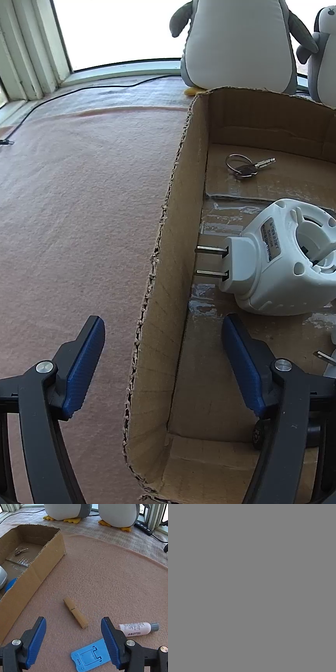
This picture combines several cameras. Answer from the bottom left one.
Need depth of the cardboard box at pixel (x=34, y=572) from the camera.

189mm

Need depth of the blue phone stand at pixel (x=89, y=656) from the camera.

156mm

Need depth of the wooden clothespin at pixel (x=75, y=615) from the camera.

184mm

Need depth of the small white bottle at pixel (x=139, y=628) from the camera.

160mm

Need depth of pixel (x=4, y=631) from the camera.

165mm

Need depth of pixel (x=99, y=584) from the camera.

225mm

